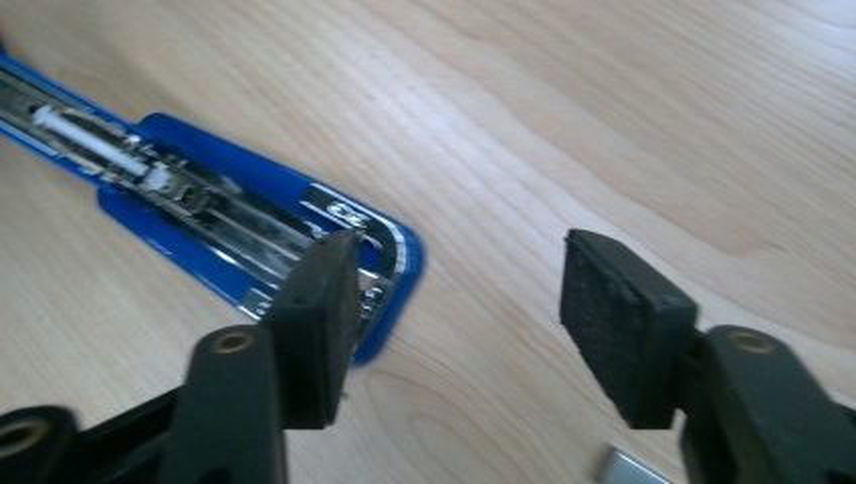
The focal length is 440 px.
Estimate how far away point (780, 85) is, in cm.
16.1
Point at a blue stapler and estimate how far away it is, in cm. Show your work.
Location: (225, 208)
Edge pixels: (164, 256), (221, 140)
Size in the image = √((221 - 164)² + (256 - 140)²) = 129 px
Physical size ≈ 5.1 cm
Depth = focal length × physical size / size in the image = 440 × 5.1 / 129 = 17.4 cm
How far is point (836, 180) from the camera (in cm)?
15.2
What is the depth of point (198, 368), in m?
0.062
